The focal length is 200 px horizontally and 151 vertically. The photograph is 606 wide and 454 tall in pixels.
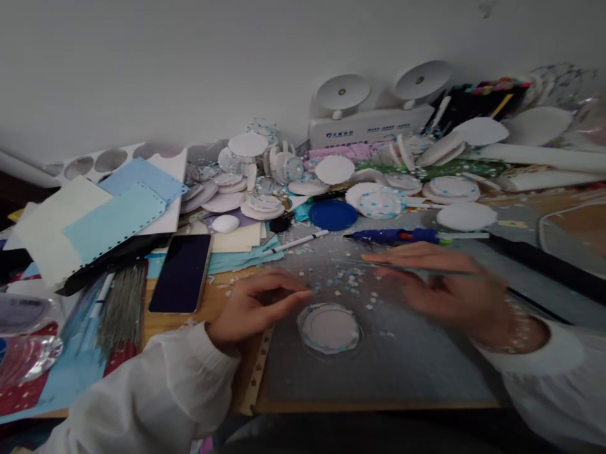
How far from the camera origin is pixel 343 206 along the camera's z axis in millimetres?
391

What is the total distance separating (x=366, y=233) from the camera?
30.7cm

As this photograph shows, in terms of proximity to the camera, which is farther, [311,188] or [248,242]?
[311,188]

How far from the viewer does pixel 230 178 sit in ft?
1.290

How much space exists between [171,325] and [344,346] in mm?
225

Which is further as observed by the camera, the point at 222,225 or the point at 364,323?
the point at 222,225

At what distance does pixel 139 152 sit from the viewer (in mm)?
374

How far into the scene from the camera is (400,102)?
0.434 m

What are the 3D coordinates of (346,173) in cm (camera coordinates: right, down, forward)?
(7.5, -12.8, 38.0)

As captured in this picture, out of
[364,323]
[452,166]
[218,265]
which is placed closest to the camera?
[364,323]

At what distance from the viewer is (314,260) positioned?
31.9cm

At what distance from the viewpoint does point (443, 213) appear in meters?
0.343

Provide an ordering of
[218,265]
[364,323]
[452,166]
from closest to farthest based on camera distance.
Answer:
[364,323] < [218,265] < [452,166]

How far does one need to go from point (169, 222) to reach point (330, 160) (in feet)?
1.029

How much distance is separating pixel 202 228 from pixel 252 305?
0.225 metres

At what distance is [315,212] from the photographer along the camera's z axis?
14.94 inches

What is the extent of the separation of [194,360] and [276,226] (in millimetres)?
255

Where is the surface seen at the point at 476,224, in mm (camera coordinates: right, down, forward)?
(236, -6, 330)

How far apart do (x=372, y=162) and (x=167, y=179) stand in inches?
15.95

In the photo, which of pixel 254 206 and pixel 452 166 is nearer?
pixel 254 206

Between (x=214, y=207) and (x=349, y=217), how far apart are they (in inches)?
9.62

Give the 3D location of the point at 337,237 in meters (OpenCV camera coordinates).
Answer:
(0.055, 0.024, 0.351)

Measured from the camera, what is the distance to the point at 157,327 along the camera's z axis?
246mm
